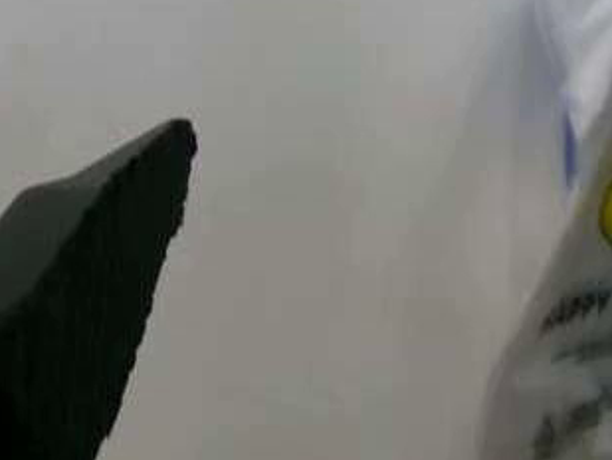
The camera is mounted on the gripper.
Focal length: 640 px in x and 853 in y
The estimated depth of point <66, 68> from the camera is 43 centimeters.
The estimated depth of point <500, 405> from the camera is 42 centimeters.
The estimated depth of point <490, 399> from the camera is 41 centimeters.
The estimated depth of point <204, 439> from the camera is 51 centimeters.
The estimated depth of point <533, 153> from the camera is 44 centimeters.
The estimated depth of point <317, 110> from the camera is 44 centimeters.
